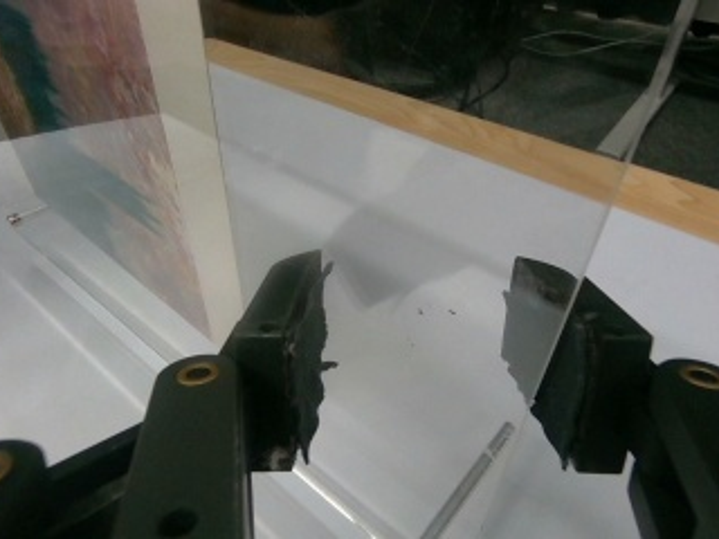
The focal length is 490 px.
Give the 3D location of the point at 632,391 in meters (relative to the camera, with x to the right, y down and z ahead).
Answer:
(0.042, 0.019, 0.074)

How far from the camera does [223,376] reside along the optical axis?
0.070 metres

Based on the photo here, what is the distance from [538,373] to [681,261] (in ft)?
0.846

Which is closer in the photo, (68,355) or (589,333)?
(589,333)

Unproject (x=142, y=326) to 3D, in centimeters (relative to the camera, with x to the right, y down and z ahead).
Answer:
(-12.8, 3.4, 28.9)

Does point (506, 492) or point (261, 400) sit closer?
point (261, 400)

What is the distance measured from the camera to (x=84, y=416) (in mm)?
253

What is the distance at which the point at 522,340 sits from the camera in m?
0.084

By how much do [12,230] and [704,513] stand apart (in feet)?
1.404

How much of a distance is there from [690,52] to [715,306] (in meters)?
1.792

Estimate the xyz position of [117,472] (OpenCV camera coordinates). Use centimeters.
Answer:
(-3.4, 2.8, 6.8)

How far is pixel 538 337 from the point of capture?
0.271ft

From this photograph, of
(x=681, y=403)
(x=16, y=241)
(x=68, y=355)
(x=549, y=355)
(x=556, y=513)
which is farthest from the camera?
(x=16, y=241)

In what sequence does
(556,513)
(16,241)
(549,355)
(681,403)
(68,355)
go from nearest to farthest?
(681,403) → (549,355) → (556,513) → (68,355) → (16,241)

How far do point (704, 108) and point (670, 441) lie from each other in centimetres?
181.0

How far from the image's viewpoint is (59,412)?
0.839 feet

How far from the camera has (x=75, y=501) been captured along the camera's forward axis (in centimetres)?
6.4

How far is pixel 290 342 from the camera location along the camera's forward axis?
7.7 cm

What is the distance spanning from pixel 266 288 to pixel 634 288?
255 mm

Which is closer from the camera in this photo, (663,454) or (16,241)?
(663,454)

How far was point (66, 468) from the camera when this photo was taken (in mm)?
64

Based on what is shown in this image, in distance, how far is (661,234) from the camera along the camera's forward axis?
0.301 metres
